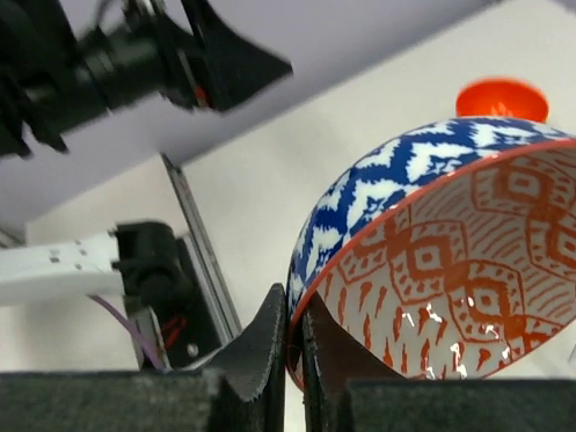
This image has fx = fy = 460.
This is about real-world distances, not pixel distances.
<question>dist the point at x=297, y=88 to the point at x=271, y=7?</question>
<answer>About 6.2 inches apart.</answer>
<question>For this image, determine the depth of the point at x=279, y=14.</question>
<answer>About 28.4 inches.</answer>
<question>distance from camera to the point at x=292, y=335?</question>
<answer>Approximately 4.7 inches.</answer>
<question>What's the range from the camera to the point at x=271, y=7?</question>
<answer>27.9 inches.</answer>
<question>Please tell me whether the point at x=150, y=271 or the point at x=72, y=96 is farther from the camera.</question>
<answer>The point at x=150, y=271 sits farther back.</answer>
<question>How far from the camera would you say the point at x=297, y=88 is?</question>
<answer>I'd estimate 32.8 inches.</answer>
